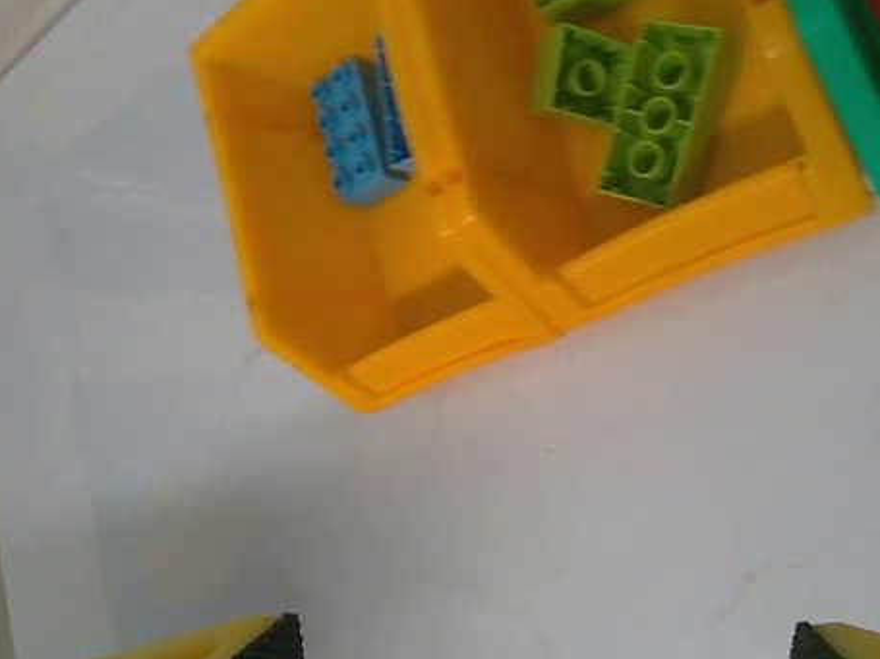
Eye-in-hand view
So in this frame, is the gripper off to the right or the left of the angled lime brick @ column 679, row 74? left
What lateral direction should the gripper take to approach the light blue plastic brick @ column 343, row 101? left
After the gripper moves 20 inches in its pointing direction, are the fingertips beyond the point level with the angled lime brick @ column 679, row 74? yes
